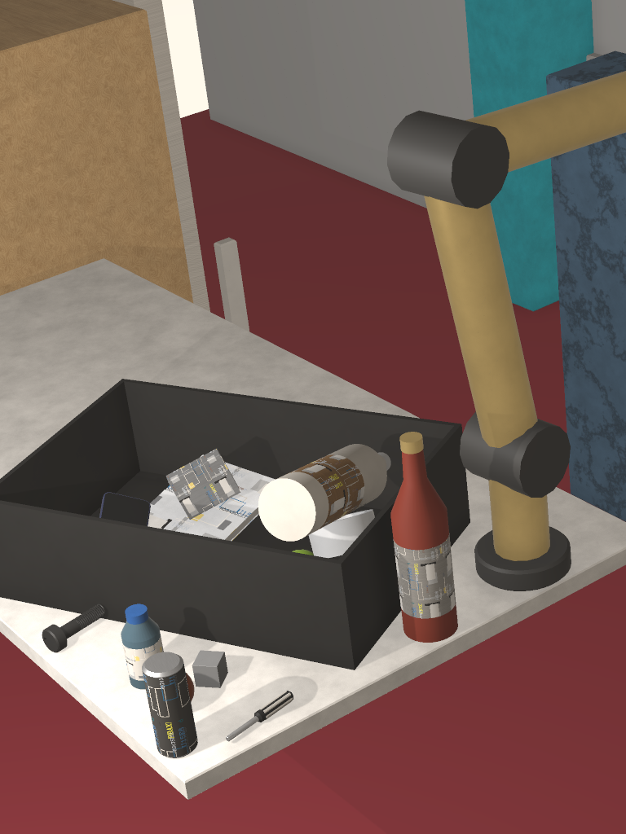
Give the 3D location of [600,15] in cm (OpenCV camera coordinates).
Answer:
(82.8, -115.9, 526.8)

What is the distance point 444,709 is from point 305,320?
2.08 meters

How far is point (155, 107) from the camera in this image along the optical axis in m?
4.01

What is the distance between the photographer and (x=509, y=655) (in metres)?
3.99

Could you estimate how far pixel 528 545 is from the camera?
101.82 inches

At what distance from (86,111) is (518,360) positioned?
1753 millimetres

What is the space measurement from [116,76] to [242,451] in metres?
1.33

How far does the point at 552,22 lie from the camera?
521.8 centimetres

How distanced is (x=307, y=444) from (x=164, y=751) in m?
0.66

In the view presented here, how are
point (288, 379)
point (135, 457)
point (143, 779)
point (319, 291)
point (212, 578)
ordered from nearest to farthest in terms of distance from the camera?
1. point (212, 578)
2. point (135, 457)
3. point (288, 379)
4. point (143, 779)
5. point (319, 291)

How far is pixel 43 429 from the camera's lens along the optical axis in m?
3.22

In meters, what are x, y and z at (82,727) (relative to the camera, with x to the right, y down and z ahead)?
(-0.496, 0.670, 3.937)

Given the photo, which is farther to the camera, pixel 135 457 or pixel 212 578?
pixel 135 457

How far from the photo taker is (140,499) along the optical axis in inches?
110.86

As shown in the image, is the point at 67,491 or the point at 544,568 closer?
the point at 544,568

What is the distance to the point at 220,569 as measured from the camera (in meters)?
2.50

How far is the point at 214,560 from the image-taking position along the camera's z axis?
8.190 ft
